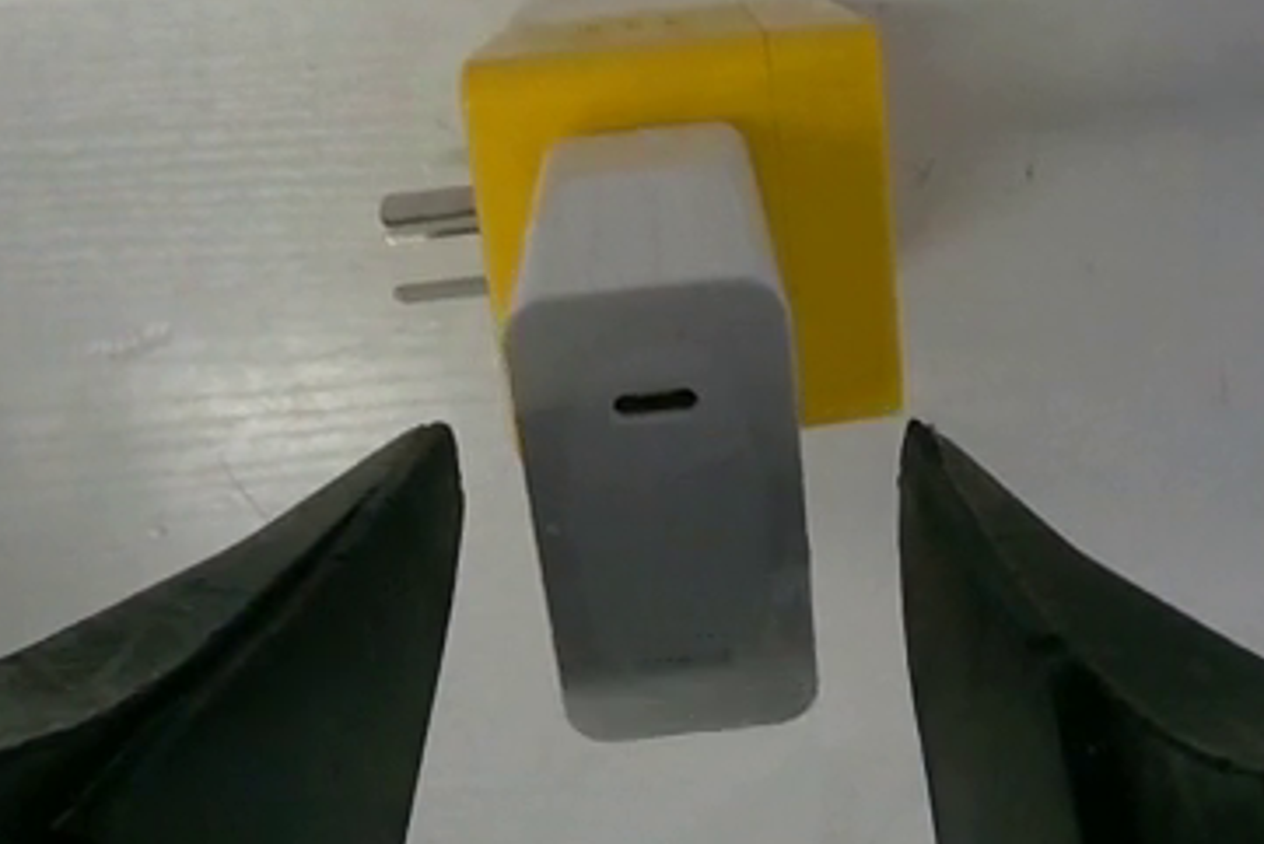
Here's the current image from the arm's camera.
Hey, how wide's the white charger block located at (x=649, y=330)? 2.7 cm
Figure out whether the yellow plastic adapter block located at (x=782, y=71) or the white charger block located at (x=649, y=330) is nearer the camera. the white charger block
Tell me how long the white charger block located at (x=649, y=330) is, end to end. 7.4 cm
